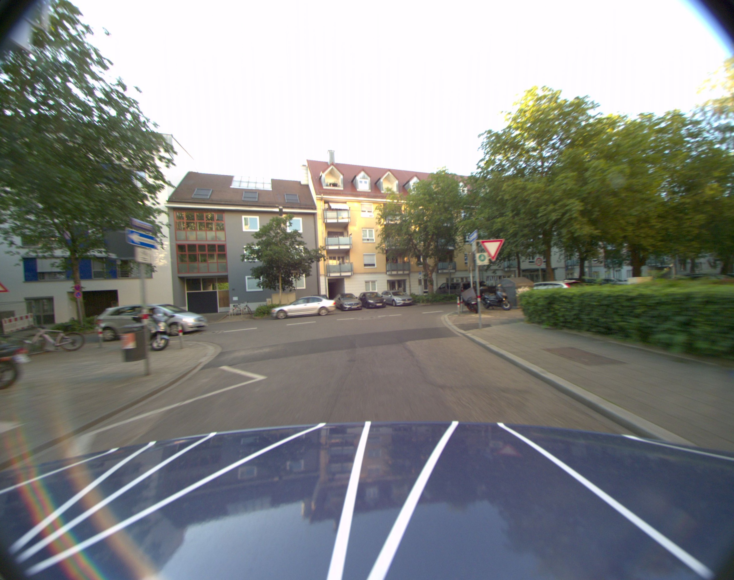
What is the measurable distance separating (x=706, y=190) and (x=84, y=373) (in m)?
29.2

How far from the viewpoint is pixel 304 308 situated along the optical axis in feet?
56.7

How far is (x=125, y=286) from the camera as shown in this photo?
2179 cm

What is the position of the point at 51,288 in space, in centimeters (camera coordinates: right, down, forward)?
(-2495, -37, 2027)

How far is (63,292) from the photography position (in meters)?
20.5

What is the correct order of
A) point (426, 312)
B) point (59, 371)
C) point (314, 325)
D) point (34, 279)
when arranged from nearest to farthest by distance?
point (59, 371) < point (314, 325) < point (426, 312) < point (34, 279)

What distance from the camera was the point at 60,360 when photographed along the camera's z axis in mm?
8500

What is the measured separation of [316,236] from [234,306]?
1048 centimetres

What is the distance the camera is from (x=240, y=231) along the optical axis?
24611 millimetres

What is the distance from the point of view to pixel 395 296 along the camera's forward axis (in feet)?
78.4

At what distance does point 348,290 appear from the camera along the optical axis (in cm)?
2807

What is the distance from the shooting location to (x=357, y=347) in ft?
24.0

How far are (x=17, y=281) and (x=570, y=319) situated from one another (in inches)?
1364

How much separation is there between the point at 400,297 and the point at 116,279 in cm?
2415

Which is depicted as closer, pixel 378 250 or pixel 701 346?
pixel 701 346

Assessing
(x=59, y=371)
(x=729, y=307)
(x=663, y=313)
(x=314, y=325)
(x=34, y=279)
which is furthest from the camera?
(x=34, y=279)

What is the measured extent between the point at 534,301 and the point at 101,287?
30.3 m

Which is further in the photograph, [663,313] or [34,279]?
[34,279]

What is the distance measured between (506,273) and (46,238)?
4255 cm

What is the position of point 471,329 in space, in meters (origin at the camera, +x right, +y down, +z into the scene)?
(3.78, 1.36, 9.46)

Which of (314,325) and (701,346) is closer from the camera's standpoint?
(701,346)

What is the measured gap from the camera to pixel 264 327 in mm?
13833

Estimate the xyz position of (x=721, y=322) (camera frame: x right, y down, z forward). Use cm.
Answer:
(527, 44, 385)
